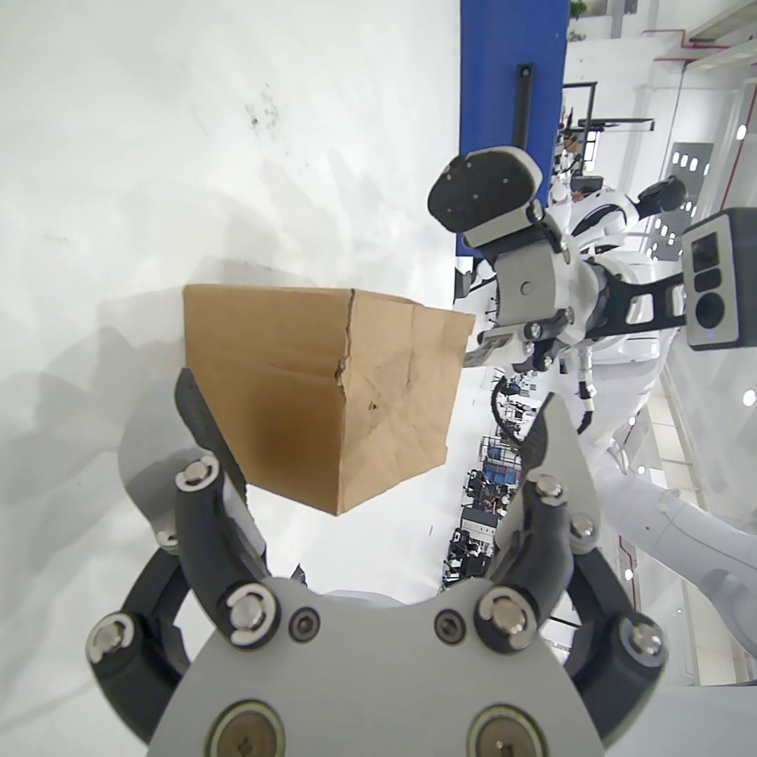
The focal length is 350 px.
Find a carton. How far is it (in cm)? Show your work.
Pixel: (303, 388)
Edge pixels: (294, 500), (332, 288)
Size in pixels = sqrt((332 - 294)^2 + (500 - 288)^2) = 215 px
Real size: about 8.1 cm
Distance from the camera = focal length * real size / size in pixels = 350 * 8.1 / 215 = 13.2 cm
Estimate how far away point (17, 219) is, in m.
0.09
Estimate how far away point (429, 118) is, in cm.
35.7
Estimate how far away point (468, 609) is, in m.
0.06
